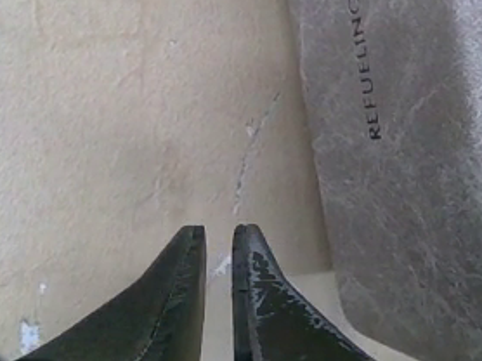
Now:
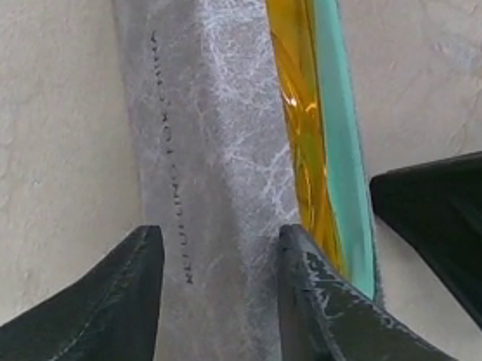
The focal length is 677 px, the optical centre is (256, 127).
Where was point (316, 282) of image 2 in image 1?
on the gripper
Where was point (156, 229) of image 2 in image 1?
on the gripper
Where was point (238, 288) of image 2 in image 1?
[468, 126]
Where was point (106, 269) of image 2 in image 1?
on the gripper
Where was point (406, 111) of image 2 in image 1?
out of view
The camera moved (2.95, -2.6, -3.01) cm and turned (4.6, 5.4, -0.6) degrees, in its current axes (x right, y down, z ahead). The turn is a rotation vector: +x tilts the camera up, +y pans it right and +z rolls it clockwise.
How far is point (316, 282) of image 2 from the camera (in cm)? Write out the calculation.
In image 1: it moves with the camera, so can't triangulate
Depth by eye ≈ 10.7 cm
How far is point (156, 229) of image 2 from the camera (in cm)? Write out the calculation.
In image 1: it moves with the camera, so can't triangulate
Depth by eye ≈ 14.1 cm
